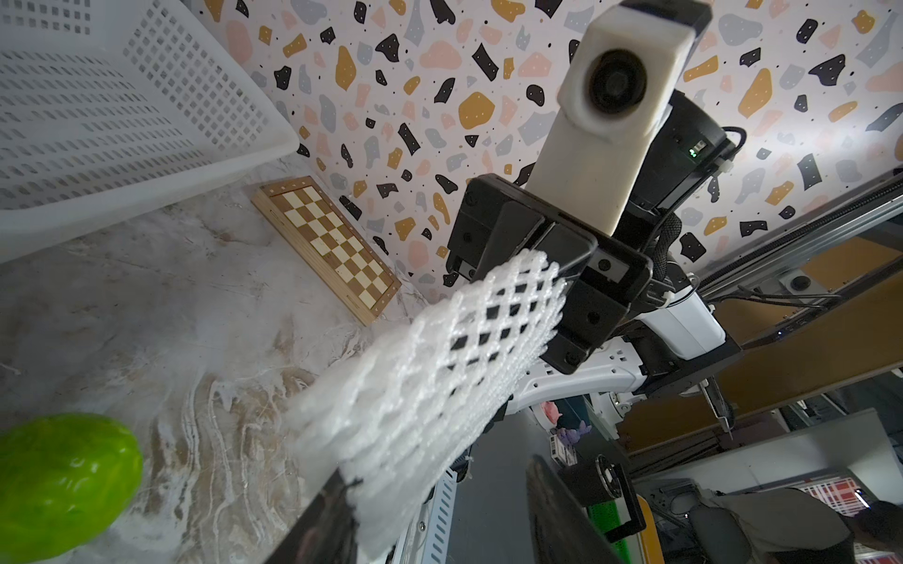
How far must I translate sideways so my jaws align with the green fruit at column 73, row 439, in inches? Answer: Roughly 8.3 in left.
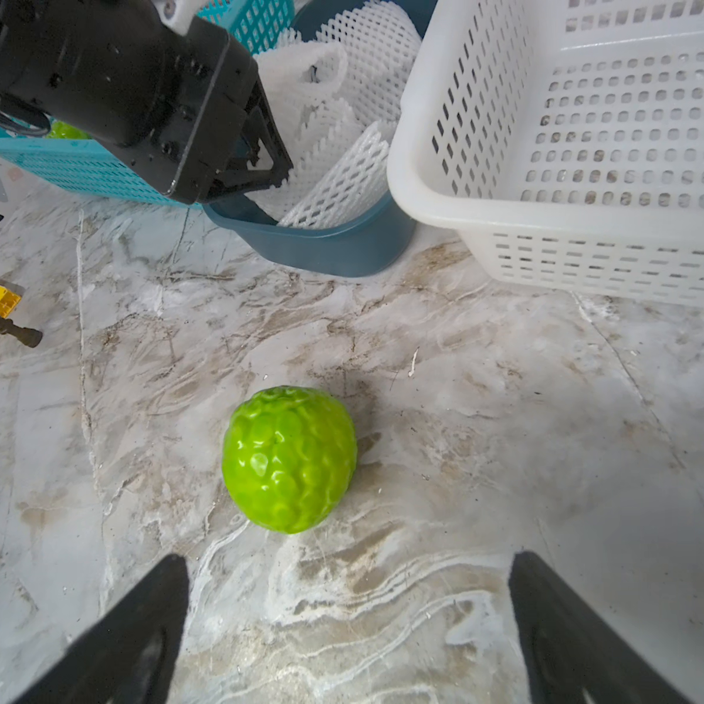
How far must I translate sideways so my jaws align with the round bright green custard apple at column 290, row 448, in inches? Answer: Roughly 1.2 in left.
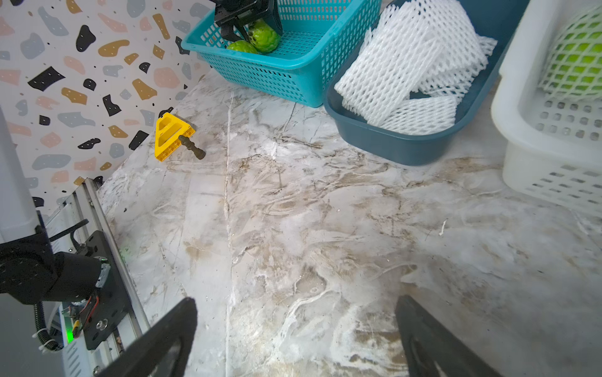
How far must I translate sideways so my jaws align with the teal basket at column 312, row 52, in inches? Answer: Roughly 0.6 in right.
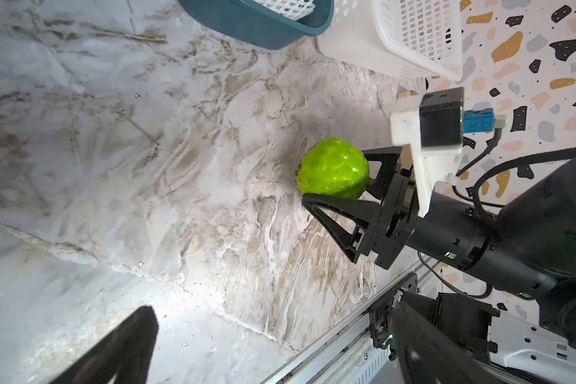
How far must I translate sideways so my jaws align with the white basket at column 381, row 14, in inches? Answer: Roughly 4.1 in right.
